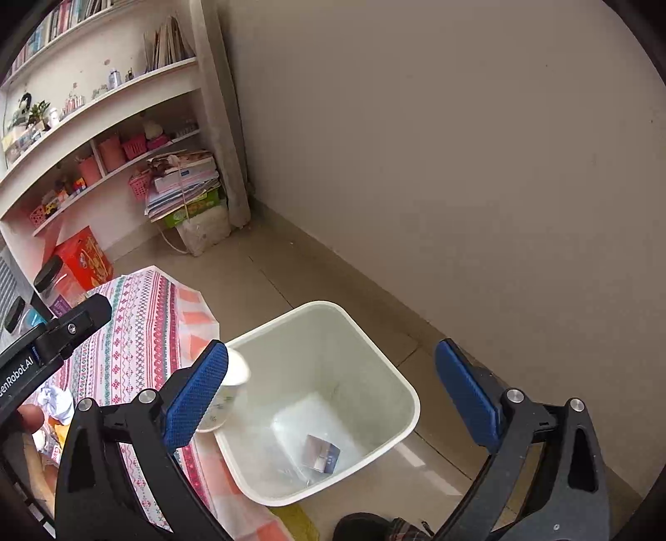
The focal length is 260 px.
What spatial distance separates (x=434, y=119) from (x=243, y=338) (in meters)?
0.420

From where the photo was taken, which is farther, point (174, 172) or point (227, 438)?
point (174, 172)

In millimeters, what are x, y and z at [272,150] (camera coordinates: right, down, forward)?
(-193, -385, 736)

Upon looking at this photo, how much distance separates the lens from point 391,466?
37.8 cm

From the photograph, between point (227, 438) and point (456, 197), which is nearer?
point (227, 438)

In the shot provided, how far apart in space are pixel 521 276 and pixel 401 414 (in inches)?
10.35

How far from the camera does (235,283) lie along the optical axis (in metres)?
0.808

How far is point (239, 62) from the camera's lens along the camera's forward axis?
0.616 m

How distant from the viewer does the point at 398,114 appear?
1.154 feet

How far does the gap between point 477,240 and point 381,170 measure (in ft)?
0.709

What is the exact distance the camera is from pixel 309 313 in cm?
36.6

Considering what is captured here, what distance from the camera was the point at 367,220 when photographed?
1.816ft

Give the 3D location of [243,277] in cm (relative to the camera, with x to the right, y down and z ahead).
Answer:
(-30.1, 2.0, 82.2)

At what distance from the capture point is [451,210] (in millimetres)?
370

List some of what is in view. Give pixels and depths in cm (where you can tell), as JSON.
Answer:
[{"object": "grey carton", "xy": [321, 454], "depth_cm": 32.8}, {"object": "cup", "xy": [229, 395]}, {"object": "tablecloth", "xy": [137, 333], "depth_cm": 33.8}]

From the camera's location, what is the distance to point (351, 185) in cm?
53.6

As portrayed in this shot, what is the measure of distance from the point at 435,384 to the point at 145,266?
1195 mm
